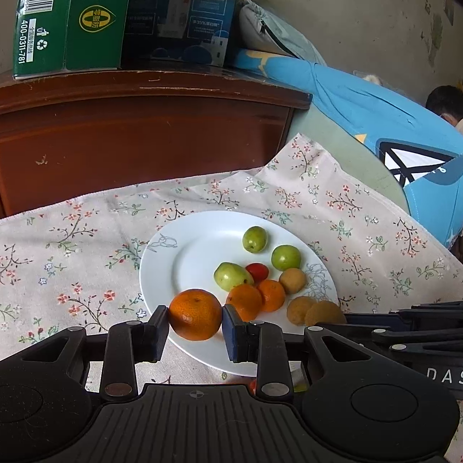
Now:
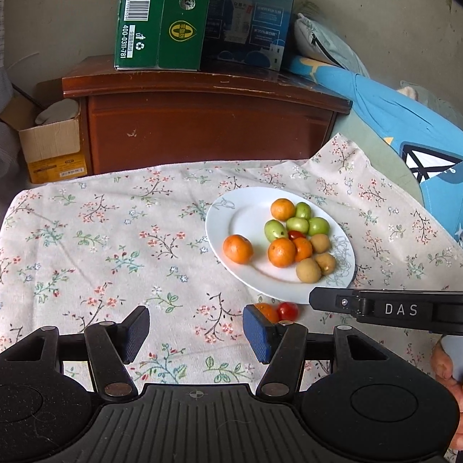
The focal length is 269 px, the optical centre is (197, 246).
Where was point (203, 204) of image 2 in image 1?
[136, 244]
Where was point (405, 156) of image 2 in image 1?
[383, 155]
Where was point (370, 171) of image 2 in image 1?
[341, 175]
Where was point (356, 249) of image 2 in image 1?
[335, 275]
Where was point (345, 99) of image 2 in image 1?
[303, 93]
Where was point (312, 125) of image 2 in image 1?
[265, 126]
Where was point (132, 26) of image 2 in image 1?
[33, 20]
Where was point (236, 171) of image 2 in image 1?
[176, 193]
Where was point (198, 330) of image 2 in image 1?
hidden
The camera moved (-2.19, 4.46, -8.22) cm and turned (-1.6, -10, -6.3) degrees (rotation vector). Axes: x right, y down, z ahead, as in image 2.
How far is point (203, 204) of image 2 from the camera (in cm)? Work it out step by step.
In image 1: (136, 244)
Lens distortion: small
Without the rotation = (136, 244) rotated by (1.6, 10, 6.3) degrees = (185, 233)
Shift in y = 233 - 204 = 29 px
Pixels from centre = 233 - 246 = -13 px
Depth = (focal length × move down - pixels from centre × move ahead) / shift = (269 × 4.46 - (-13) × (-8.22)) / 29 = (1199.74 - 106.86) / 29 = 1092.88 / 29 = 37.7 cm
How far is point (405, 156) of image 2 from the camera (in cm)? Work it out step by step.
In image 1: (383, 155)
Lens distortion: too large to triangulate
Estimated depth ≈ 31.6 cm
